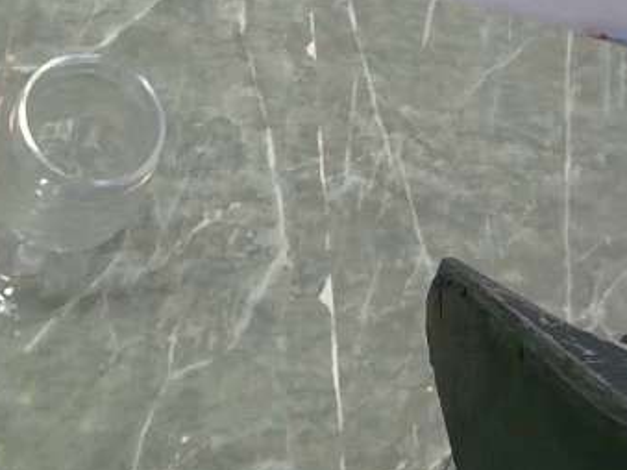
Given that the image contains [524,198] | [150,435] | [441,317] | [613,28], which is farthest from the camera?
[613,28]

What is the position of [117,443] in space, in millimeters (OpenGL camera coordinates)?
(-108, -114, -438)

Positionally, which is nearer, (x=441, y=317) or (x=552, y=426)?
(x=552, y=426)

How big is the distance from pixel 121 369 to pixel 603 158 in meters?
0.467

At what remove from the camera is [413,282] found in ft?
1.877

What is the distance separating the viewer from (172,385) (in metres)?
0.464

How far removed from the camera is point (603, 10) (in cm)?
74.6

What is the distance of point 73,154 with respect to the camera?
317mm

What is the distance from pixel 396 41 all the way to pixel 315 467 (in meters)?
0.346

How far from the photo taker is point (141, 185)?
30.9 centimetres

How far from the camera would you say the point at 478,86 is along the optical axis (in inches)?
26.71

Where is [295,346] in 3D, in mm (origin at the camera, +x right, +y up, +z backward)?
(-13, -70, -510)

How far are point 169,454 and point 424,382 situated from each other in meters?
0.183

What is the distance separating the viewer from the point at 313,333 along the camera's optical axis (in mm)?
521

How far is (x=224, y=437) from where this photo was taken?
468 mm

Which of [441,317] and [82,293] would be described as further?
[82,293]

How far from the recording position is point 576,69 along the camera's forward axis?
74.7 cm

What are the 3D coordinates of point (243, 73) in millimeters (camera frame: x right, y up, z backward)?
(-52, 117, -571)

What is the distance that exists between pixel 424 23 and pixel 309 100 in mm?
153

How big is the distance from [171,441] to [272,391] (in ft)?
0.234

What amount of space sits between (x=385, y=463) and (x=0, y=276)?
25.9 cm

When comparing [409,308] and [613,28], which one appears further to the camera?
[613,28]

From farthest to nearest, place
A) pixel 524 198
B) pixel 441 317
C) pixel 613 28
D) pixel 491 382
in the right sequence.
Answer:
pixel 613 28
pixel 524 198
pixel 441 317
pixel 491 382
